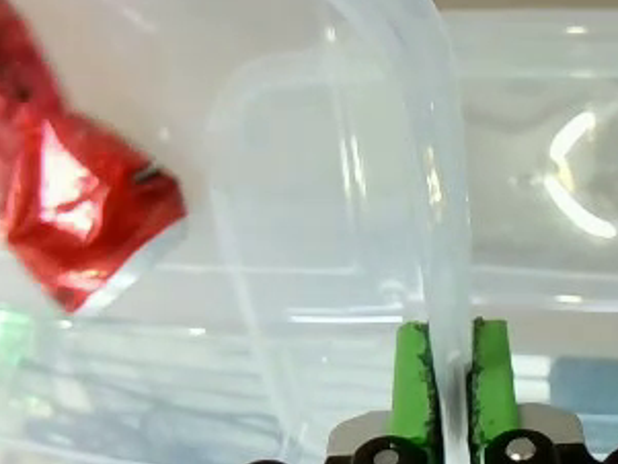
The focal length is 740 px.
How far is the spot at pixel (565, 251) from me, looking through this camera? 36.1 cm
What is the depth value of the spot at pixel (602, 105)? 30.9 cm
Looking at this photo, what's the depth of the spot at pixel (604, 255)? 35.5 cm
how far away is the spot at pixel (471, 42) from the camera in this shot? 30.6 cm
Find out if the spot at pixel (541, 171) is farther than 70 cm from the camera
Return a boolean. False
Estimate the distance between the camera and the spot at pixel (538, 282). 37.6 cm
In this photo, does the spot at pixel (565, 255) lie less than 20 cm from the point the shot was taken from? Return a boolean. False
